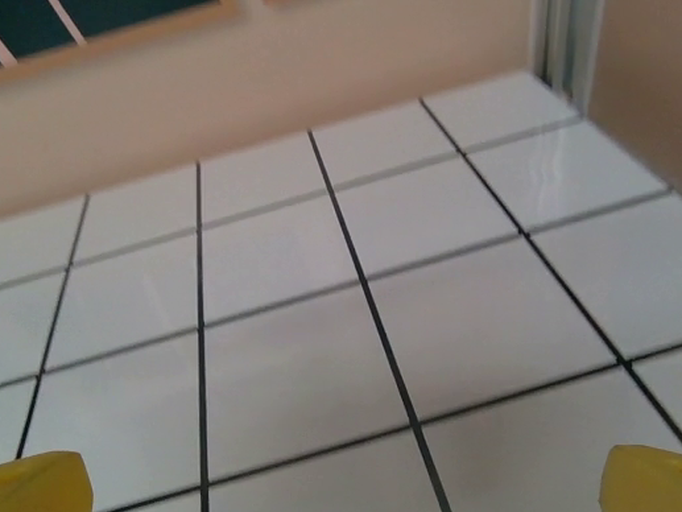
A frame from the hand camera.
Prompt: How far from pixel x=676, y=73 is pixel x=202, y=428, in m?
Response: 0.384

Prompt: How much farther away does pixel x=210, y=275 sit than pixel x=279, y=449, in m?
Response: 0.102

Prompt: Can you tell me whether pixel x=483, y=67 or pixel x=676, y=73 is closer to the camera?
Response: pixel x=676, y=73

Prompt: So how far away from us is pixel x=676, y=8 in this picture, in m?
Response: 0.355

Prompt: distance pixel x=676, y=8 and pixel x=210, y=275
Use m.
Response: 0.355

